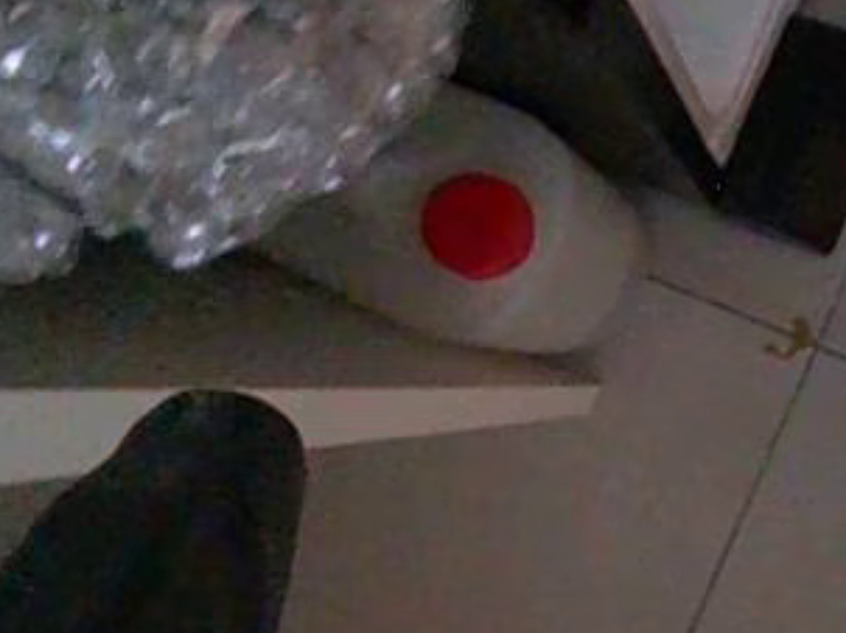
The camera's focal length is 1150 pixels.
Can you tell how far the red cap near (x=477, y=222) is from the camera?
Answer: Maybe 19.3 in.
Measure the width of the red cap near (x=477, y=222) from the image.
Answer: Probably around 2.0 in.
